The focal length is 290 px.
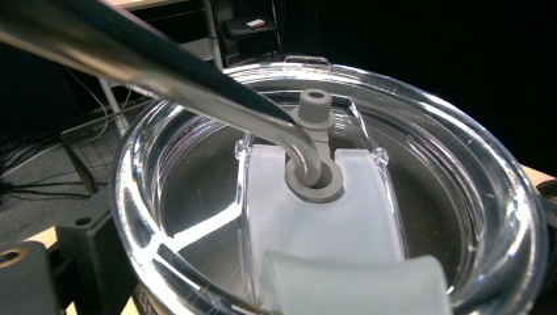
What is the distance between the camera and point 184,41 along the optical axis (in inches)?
73.62

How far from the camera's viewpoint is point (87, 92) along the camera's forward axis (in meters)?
1.742

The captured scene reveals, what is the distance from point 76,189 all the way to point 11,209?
0.273 m

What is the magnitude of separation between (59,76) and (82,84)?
30.3 centimetres

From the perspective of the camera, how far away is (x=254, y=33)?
1.928 m

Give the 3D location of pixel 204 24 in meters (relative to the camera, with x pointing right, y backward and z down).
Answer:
(-0.489, -1.867, -0.880)

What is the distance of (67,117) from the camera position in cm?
154.8

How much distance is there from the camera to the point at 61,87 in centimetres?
144.0

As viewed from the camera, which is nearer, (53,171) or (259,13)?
(53,171)

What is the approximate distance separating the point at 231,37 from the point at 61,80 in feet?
3.371

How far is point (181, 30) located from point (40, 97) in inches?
34.48

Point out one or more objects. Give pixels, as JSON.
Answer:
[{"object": "metal straw", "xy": [163, 72]}]

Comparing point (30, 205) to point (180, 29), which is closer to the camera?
point (30, 205)

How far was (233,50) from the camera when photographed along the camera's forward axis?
211.3 centimetres

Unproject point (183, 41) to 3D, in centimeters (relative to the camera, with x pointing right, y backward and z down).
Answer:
(-62.7, -186.7, -76.7)

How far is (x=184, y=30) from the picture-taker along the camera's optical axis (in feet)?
6.028

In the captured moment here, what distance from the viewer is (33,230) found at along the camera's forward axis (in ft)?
3.965
